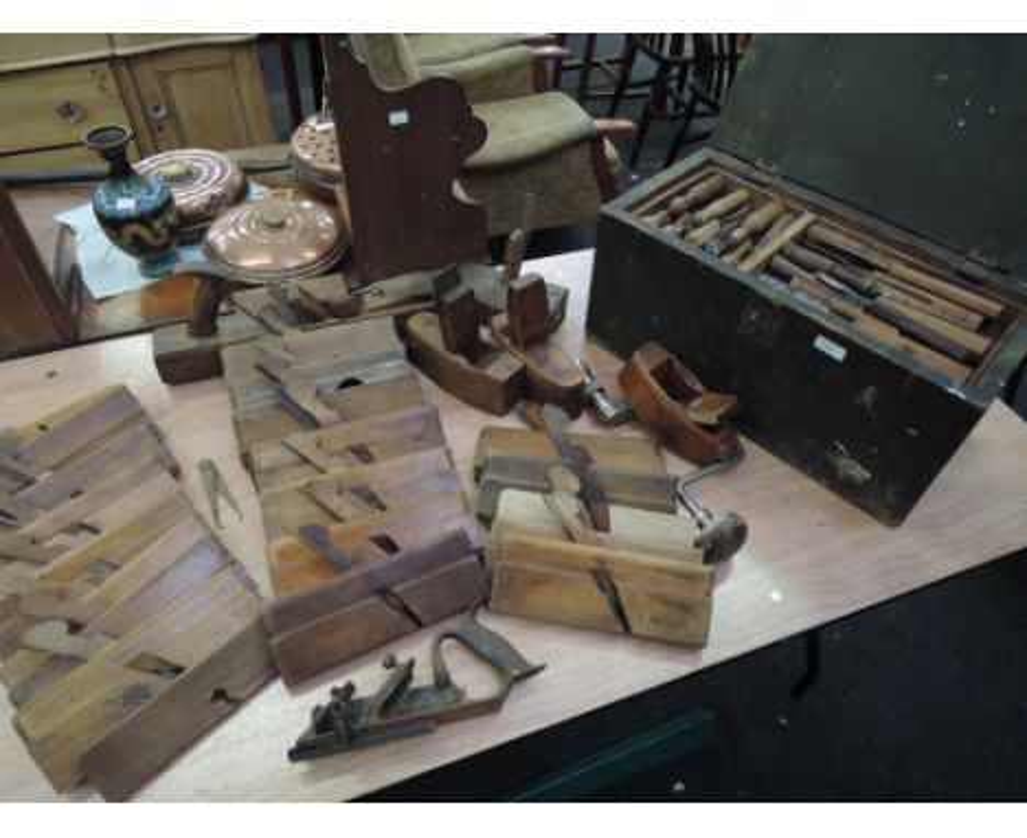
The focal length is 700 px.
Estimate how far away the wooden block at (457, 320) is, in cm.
112.9
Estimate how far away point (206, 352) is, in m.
1.179
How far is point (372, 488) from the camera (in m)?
0.978
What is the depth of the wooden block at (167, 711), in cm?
78.9
